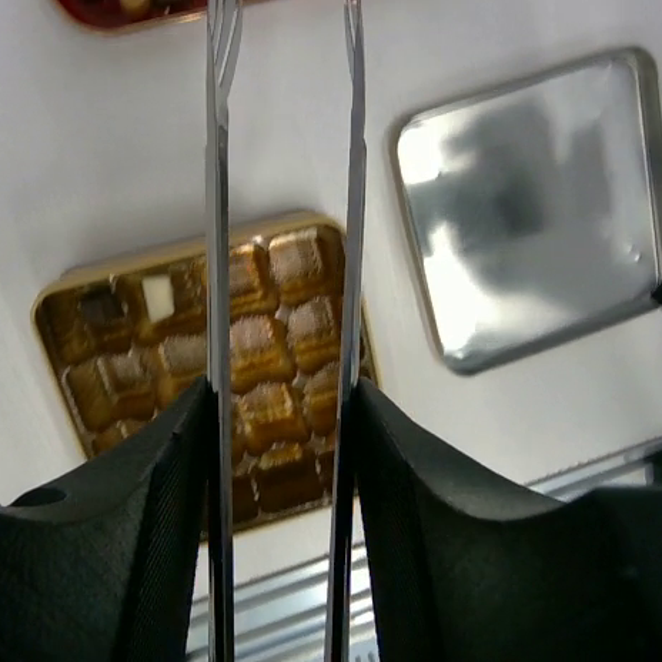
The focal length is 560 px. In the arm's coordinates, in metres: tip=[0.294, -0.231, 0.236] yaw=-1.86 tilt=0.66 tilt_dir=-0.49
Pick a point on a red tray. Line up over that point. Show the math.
Red tray: pixel (93, 7)
Going straight down, the gripper lands at: (235, 285)
Error right in the image ≈ -0.073 m
Error up in the image ≈ 0.149 m
Image right, in the arm's axes = (cos(yaw), sin(yaw)) = (cos(-1.86), sin(-1.86)) = (-0.285, -0.958)
Image up, in the arm's axes = (-sin(yaw), cos(yaw)) = (0.958, -0.285)
Move = error right × image right + error up × image up = -0.073 × (-0.285, -0.958) + 0.149 × (0.958, -0.285) = (0.164, 0.027) m
Target = tip + move = (0.294, -0.231) + (0.164, 0.027) = (0.458, -0.204) m
Distance to move = √(0.164² + 0.027²) = 0.166 m
Lined up before moving (within 0.02 m)? 0.166 ≥ 0.02, so no
